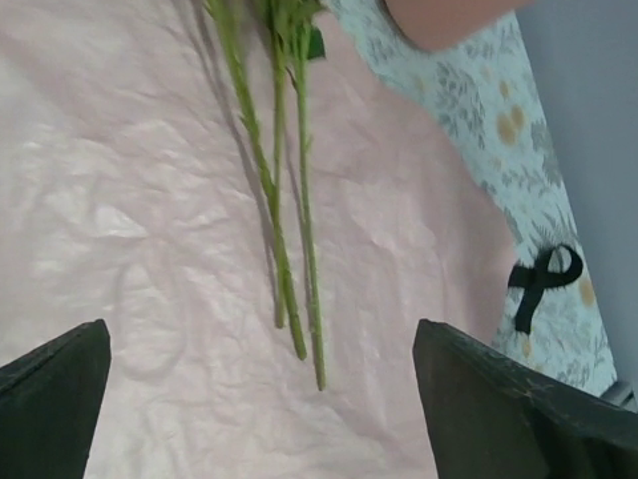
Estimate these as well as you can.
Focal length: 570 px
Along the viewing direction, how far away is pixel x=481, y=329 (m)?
approximately 0.573 metres
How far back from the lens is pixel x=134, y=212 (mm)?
approximately 345 millimetres
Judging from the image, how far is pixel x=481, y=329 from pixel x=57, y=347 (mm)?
approximately 511 millimetres
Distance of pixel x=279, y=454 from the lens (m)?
approximately 0.385 metres
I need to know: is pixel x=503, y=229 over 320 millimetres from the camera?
yes
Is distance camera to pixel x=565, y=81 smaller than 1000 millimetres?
yes
